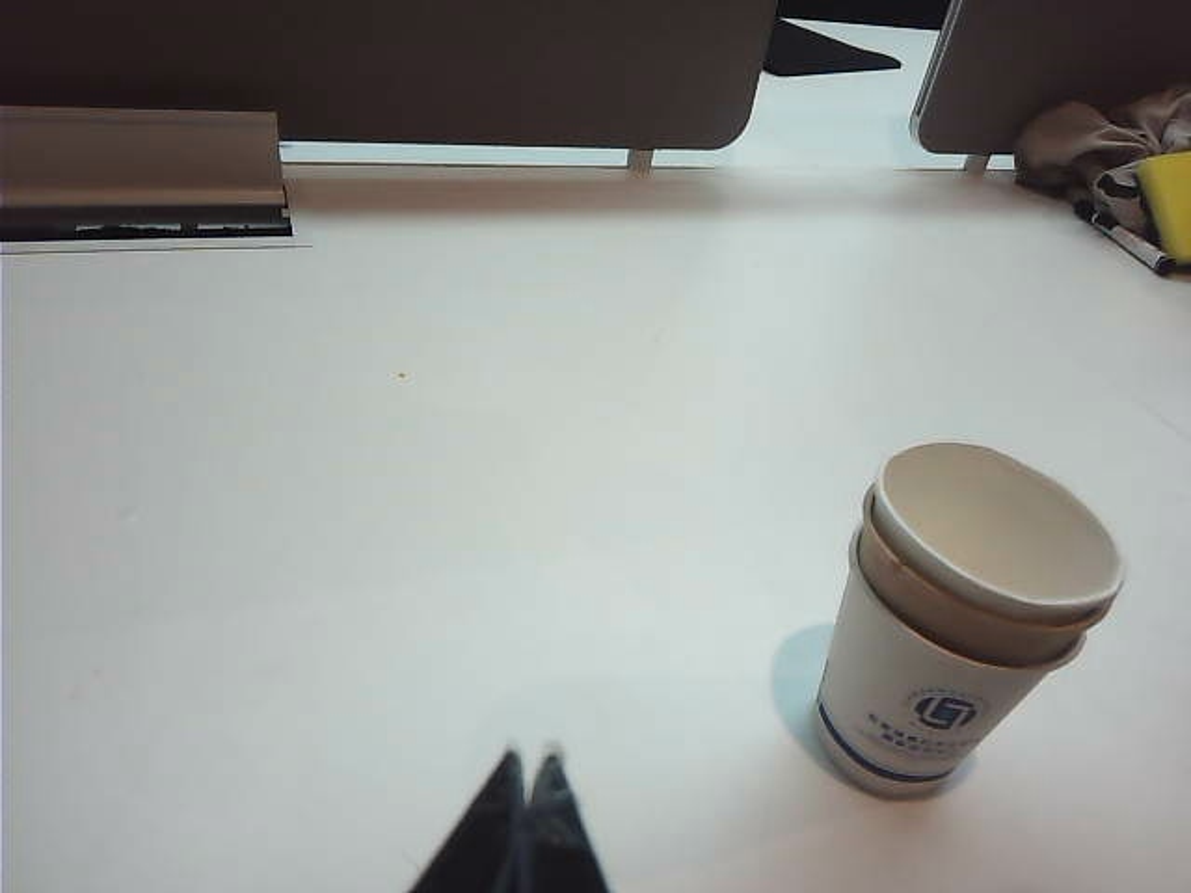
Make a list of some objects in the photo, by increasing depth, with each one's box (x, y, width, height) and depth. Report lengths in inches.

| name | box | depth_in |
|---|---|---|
| white paper cup | [871, 443, 253, 182] | 10.6 |
| white paper cup | [817, 536, 266, 260] | 10.9 |
| brown cloth | [1016, 86, 175, 148] | 33.6 |

